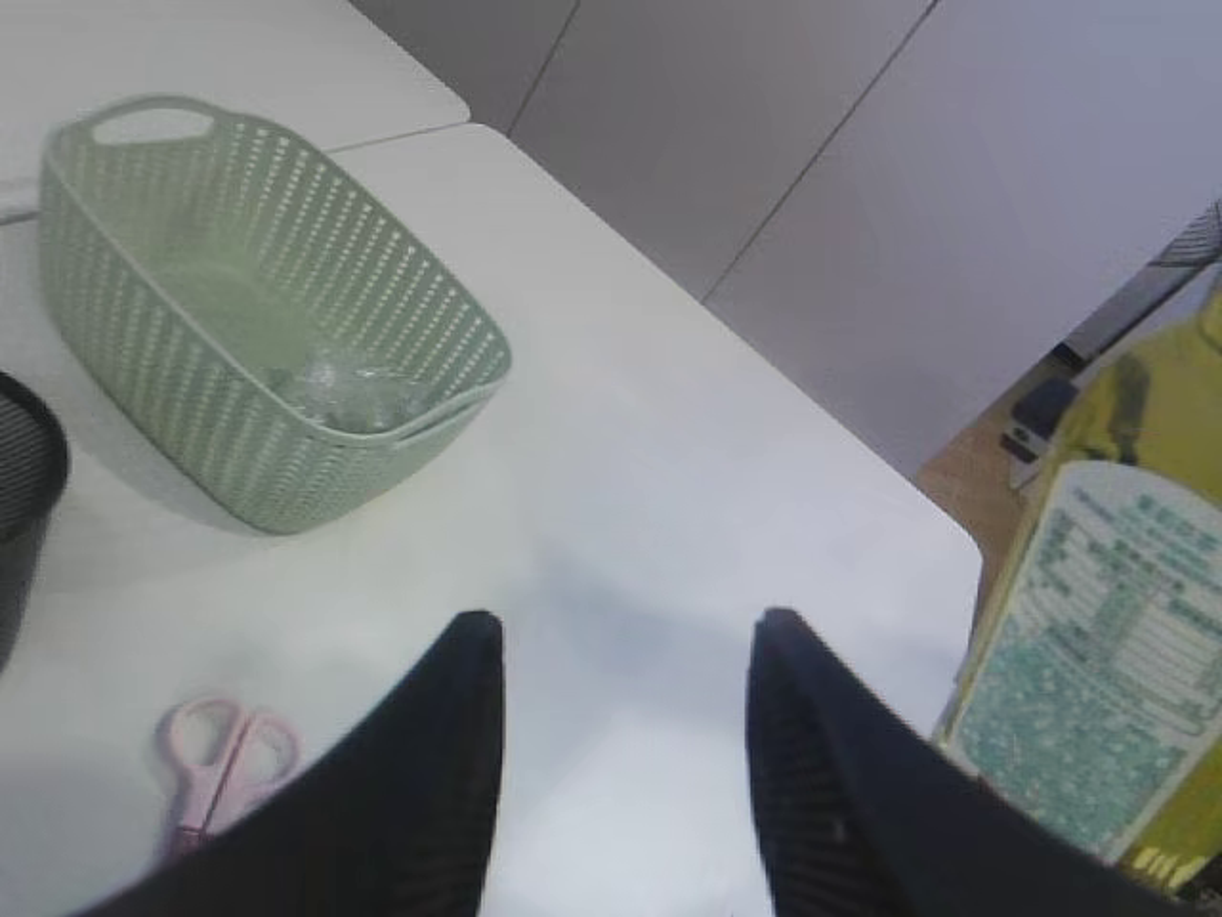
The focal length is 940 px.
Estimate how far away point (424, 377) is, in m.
0.53
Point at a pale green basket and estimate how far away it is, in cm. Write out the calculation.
Pixel: (231, 214)
Edge pixels: (127, 413), (356, 183)
Span in the image = sqrt((356 - 127)^2 + (413 - 183)^2) = 325 px
Real span: about 17.2 cm
Distance from the camera = focal length * real span / span in the image = 940 * 17.2 / 325 = 49.7 cm
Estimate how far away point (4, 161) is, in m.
0.52
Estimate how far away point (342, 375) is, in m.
0.48
